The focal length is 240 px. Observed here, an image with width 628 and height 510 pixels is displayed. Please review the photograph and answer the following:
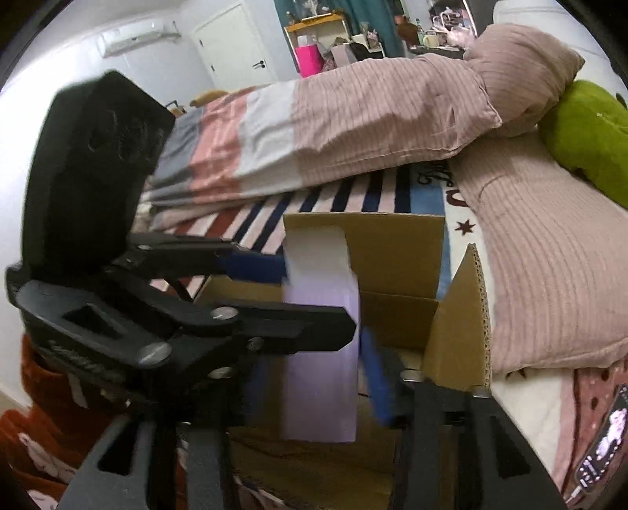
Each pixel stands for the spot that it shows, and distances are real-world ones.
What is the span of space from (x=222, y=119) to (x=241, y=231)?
37.5 centimetres

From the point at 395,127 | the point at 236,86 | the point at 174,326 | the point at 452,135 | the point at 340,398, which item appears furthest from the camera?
the point at 236,86

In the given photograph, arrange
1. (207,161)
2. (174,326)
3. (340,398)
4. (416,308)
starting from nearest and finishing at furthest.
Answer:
(174,326)
(340,398)
(416,308)
(207,161)

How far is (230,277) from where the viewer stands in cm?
14.0

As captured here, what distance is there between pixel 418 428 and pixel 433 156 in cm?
46.5

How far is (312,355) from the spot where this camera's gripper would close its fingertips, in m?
0.028

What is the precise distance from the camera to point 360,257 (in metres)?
0.191

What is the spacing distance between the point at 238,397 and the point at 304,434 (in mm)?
40

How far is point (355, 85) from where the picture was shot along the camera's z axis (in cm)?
41.2

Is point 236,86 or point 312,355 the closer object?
point 312,355

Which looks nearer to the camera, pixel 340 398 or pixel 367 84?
pixel 340 398

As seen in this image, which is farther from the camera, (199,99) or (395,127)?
(199,99)

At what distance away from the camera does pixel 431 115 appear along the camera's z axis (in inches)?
13.27

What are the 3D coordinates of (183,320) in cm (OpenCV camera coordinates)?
(-3.9, 1.6, 6.4)

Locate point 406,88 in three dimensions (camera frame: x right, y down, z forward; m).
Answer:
(0.176, -0.340, 0.339)

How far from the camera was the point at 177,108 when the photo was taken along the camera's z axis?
67.0 centimetres

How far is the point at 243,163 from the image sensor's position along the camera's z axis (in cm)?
53.3

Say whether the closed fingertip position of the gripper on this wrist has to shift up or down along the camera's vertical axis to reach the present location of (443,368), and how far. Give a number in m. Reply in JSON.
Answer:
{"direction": "down", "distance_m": 0.032}

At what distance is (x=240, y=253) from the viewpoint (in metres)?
0.138

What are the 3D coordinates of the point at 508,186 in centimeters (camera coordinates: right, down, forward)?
(31.5, -13.1, 28.0)

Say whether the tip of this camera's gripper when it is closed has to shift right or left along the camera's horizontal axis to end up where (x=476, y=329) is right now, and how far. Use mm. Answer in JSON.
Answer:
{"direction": "right", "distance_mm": 81}

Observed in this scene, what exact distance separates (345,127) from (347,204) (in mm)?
160

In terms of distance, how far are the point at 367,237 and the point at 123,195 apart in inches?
6.46

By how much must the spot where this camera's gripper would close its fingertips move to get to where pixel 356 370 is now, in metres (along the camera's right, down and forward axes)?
(0.018, 0.008, -0.031)

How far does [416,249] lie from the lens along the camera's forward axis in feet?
0.550

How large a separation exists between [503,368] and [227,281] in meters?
0.288

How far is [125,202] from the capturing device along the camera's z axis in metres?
0.094
